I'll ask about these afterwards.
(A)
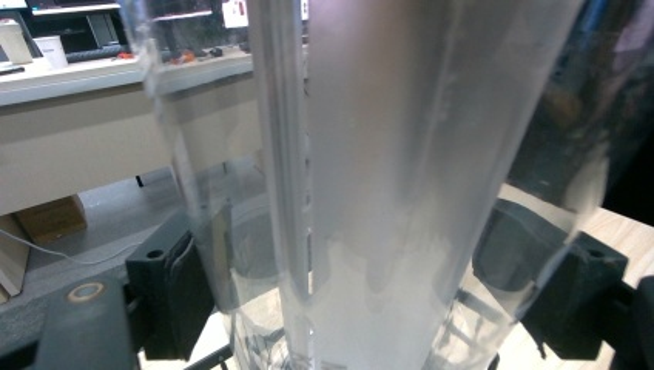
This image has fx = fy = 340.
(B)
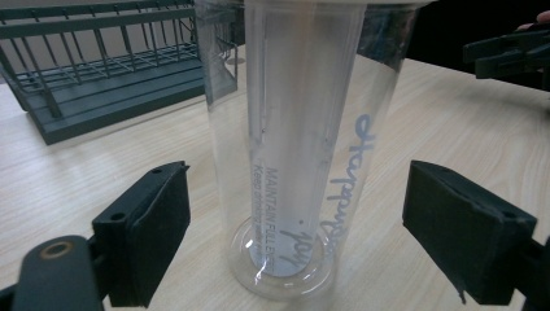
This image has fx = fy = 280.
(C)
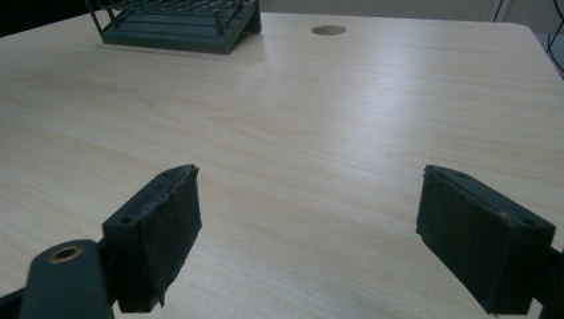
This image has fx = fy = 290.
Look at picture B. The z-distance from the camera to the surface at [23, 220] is 18.8 centimetres.
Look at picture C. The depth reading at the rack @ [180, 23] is 40.5 centimetres.
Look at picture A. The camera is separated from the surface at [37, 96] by 103.3 centimetres.
